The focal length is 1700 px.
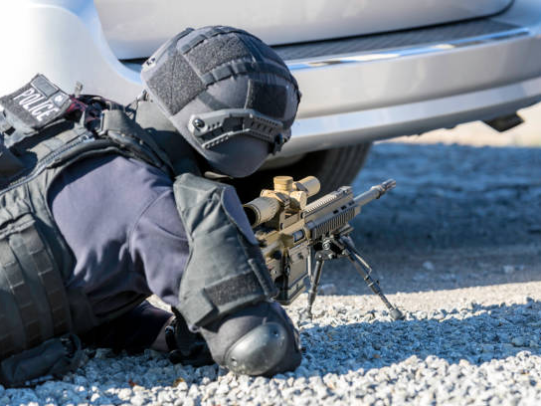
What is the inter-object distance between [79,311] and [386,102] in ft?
8.25

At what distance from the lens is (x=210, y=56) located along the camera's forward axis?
4.60 metres

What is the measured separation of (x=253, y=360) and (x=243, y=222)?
0.35 m

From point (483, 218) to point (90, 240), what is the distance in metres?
6.36

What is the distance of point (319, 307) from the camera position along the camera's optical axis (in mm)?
6452

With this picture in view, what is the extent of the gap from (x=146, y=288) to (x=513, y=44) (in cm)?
320

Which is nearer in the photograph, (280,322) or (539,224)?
(280,322)

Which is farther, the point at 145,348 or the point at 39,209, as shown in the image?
the point at 145,348

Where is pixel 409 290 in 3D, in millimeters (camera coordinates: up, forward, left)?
(-378, 7372, -602)

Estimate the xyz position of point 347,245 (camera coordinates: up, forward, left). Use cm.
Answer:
(-15, 609, -28)

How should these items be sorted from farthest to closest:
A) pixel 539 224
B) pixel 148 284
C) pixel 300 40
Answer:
pixel 539 224 → pixel 300 40 → pixel 148 284

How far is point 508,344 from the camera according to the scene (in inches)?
204

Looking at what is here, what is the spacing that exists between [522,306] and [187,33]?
2042 millimetres

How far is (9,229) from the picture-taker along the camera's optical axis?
4.36 metres

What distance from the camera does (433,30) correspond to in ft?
24.3

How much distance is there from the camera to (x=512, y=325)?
18.6 feet

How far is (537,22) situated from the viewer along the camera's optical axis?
24.8 feet

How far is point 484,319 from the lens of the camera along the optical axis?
5.82 m

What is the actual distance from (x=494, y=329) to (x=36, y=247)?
1855 mm

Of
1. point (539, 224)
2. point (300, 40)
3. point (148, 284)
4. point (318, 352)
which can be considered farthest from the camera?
point (539, 224)

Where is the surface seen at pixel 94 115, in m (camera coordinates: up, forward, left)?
(0.24, 4.74, 0.49)

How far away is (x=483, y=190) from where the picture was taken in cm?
1173

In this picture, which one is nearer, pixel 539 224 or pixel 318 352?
pixel 318 352
